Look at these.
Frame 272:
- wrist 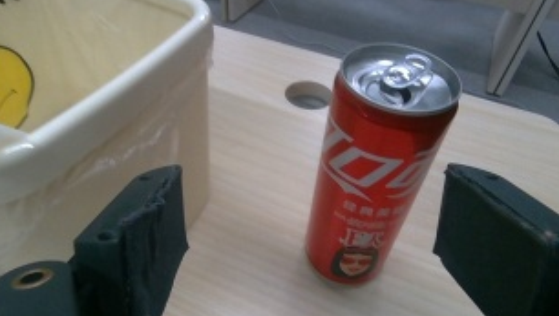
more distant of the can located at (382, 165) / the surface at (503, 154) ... surface at (503, 154)
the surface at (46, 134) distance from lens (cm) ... 13.8
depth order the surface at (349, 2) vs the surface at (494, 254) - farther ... surface at (349, 2)
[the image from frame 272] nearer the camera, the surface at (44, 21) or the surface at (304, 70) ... surface at (44, 21)
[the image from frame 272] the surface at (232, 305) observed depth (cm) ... 24.9
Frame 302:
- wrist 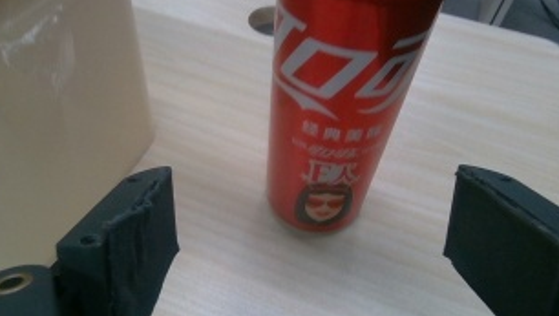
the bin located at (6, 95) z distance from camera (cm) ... 13.5
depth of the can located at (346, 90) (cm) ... 13.7
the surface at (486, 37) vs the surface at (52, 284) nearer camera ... surface at (52, 284)
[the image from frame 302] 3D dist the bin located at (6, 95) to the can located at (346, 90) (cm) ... 11.7
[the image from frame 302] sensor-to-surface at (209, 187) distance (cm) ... 23.5
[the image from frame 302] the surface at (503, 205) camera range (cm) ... 7.9
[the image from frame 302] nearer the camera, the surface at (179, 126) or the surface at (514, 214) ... surface at (514, 214)
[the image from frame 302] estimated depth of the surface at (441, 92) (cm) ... 30.4
